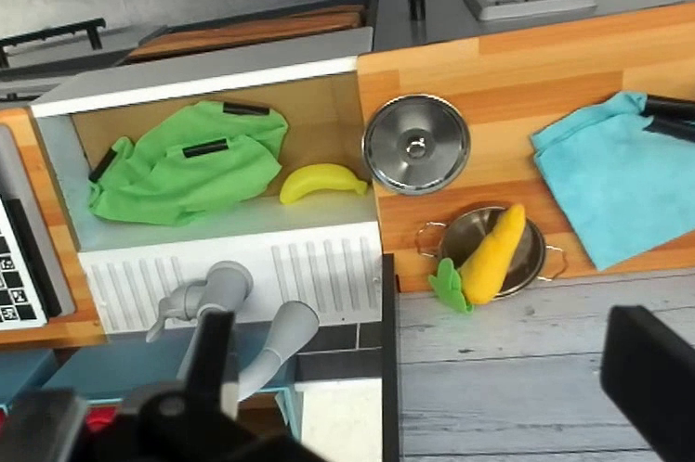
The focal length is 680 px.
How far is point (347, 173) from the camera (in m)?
0.746
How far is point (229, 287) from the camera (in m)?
0.687
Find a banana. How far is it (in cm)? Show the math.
Location: (320, 176)
Edge pixels: (282, 187), (356, 176)
Size in pixels = √((356 - 282)² + (187 - 176)²) = 75 px
Physical size ≈ 8.3 cm
Depth = focal length · physical size / size in pixels = 680 · 8.3 / 75 = 75.3 cm
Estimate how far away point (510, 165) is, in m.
0.608
